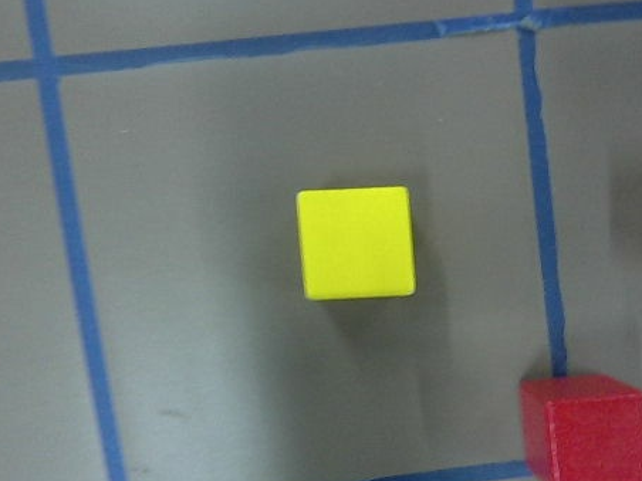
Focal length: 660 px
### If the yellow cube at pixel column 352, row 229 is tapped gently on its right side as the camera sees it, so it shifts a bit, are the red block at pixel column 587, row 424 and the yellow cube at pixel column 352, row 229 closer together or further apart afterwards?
further apart

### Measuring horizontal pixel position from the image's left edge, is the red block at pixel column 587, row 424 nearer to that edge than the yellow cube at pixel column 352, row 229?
no

